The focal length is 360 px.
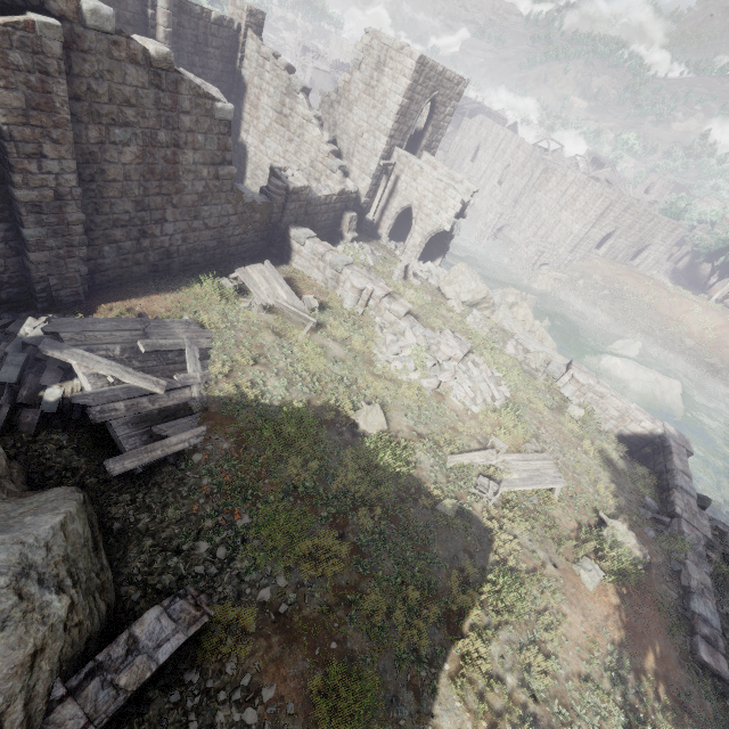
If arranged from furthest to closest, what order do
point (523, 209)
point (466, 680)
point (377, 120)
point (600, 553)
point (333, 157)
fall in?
point (523, 209) > point (377, 120) > point (333, 157) > point (600, 553) > point (466, 680)

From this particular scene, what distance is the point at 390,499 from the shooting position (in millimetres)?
9484

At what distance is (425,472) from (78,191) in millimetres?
11841

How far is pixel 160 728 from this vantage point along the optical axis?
533 centimetres

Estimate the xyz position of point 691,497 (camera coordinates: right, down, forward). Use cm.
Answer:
(1204, 488, 1340)

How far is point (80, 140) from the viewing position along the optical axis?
9.00 meters

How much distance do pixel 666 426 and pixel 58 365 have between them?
891 inches

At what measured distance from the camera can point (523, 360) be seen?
18047 mm

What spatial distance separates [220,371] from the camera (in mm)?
10859

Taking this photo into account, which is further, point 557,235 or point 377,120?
point 557,235

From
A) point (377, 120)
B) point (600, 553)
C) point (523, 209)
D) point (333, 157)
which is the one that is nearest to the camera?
point (600, 553)

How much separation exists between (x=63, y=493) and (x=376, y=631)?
6.37 meters

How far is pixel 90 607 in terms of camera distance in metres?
5.55

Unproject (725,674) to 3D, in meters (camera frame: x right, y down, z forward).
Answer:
(8.61, 7.41, 8.70)

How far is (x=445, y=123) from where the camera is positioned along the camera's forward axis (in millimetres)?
24797

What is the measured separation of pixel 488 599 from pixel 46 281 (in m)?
14.1

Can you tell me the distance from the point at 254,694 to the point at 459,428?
346 inches

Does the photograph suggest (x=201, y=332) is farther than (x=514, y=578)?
Yes

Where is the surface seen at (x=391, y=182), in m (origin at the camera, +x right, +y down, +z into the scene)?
(1.76, -11.92, 23.92)

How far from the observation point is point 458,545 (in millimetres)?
9164

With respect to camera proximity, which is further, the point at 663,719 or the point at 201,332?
the point at 201,332

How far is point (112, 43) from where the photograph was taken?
8.34 metres

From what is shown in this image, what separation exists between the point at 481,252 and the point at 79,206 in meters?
40.8
